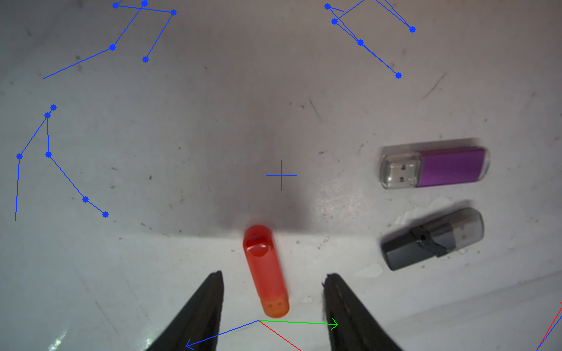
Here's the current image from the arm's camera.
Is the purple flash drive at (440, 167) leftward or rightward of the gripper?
right

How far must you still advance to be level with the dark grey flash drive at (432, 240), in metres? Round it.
0.02

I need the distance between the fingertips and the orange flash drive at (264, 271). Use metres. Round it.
0.02

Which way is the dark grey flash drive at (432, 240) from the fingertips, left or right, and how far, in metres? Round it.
0.09 to the right

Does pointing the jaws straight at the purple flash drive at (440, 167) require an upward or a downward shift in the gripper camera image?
up

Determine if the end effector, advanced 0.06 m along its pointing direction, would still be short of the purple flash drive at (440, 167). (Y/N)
N.

